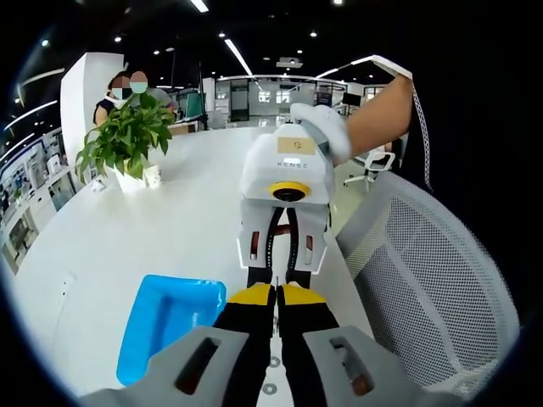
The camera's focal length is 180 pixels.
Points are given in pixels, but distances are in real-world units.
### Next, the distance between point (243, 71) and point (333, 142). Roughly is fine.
6.1 m

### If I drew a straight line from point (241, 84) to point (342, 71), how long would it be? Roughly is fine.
3.2 m

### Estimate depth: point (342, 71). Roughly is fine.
4.1 m

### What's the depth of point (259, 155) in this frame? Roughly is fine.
0.1 m

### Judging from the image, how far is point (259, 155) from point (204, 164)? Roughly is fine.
0.7 m

